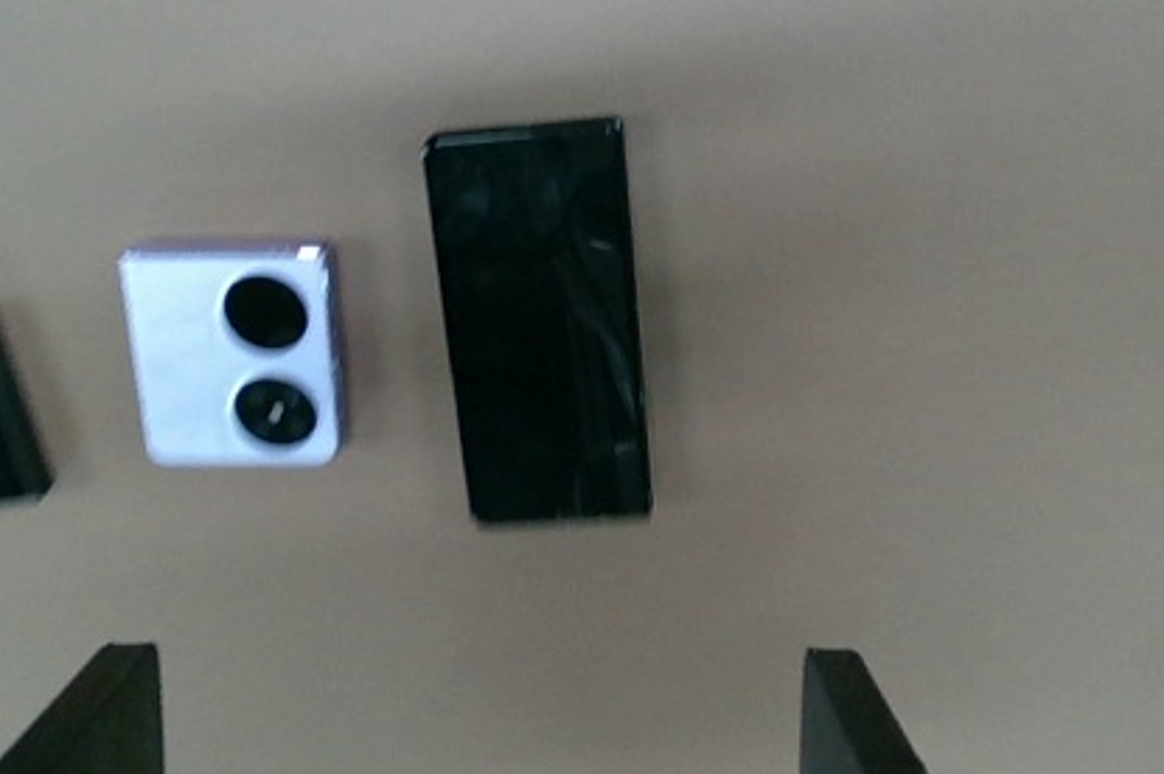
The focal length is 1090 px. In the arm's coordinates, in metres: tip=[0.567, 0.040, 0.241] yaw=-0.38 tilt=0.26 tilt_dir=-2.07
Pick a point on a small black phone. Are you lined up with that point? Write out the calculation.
Small black phone: pixel (528, 200)
Where the gripper would land: (542, 214)
Offset right in the image ≈ -0.005 m
Offset up in the image ≈ 0.005 m
Image right, in the arm's axes = (cos(yaw), sin(yaw)) = (cos(-0.38), sin(-0.38)) = (0.929, -0.371)
Image up, in the arm's axes = (-sin(yaw), cos(yaw)) = (0.371, 0.929)
Move = offset right * image right + offset up * image up = -0.005 * (0.929, -0.371) + 0.005 * (0.371, 0.929) = (-0.003, 0.007) m
New position = tip + move = (0.567, 0.040) + (-0.003, 0.007) = (0.564, 0.047) m
Distance to move = sqrt((-0.003)^2 + 0.007^2) = 0.008 m
Lined up (within 0.02 m)? 0.008 < 0.02, so yes
